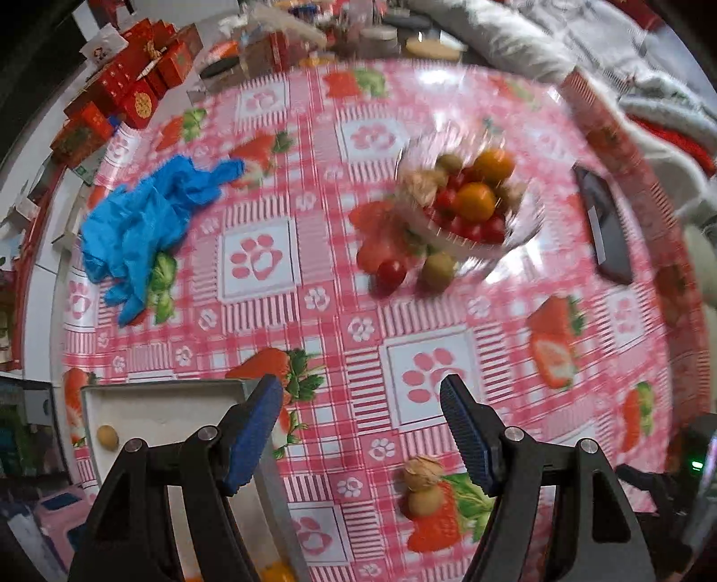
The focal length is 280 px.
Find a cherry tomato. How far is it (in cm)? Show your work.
Pixel: (392, 271)
Endpoints: (377, 269), (402, 282)
Size in the image = √((402 - 377)² + (282 - 269)²) = 28 px
True size ≈ 2.1 cm
Depth = focal length · true size / size in the image = 280 · 2.1 / 28 = 21.0 cm
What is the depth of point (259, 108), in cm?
27.8
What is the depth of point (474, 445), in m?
0.074
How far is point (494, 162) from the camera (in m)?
0.190
